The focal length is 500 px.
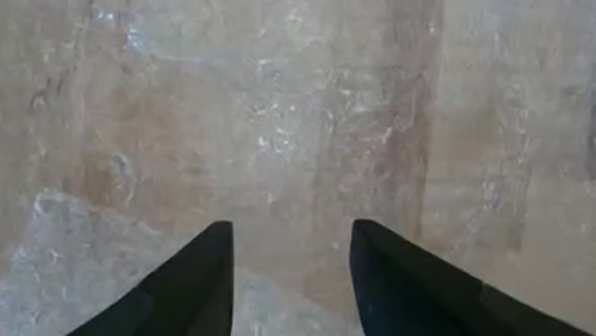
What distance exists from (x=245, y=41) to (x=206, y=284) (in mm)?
128

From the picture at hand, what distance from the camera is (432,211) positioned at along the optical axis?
0.663ft

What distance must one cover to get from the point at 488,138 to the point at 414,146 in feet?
0.104

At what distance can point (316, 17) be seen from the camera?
0.618 feet

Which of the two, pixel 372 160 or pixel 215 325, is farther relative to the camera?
pixel 372 160

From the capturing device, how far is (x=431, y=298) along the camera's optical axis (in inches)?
2.84

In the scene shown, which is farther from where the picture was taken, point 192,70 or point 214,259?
point 192,70

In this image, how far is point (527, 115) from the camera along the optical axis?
0.692 feet

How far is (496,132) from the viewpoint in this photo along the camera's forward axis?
20.8cm

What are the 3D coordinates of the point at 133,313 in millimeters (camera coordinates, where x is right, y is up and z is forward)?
(-21, -18, 62)

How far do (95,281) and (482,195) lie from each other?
15.2cm

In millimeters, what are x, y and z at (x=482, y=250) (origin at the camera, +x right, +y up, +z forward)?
(73, -33, 208)

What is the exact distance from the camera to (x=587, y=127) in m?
0.218

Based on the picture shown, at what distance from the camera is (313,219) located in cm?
19.0

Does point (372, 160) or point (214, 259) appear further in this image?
point (372, 160)

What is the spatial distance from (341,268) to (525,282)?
79mm

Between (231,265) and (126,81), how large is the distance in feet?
0.354

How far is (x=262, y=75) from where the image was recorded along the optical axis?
0.184 meters

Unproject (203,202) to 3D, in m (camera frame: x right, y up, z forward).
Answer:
(-0.035, -0.012, 0.180)

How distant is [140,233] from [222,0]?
89 mm

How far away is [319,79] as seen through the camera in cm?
18.9
